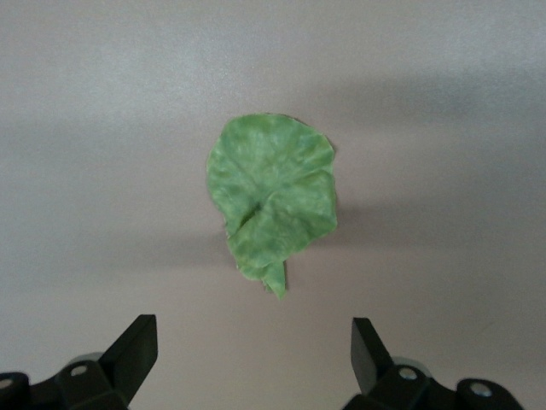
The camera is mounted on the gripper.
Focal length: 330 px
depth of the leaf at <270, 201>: 25 cm
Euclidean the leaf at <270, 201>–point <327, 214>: 4 cm
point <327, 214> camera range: 26 cm
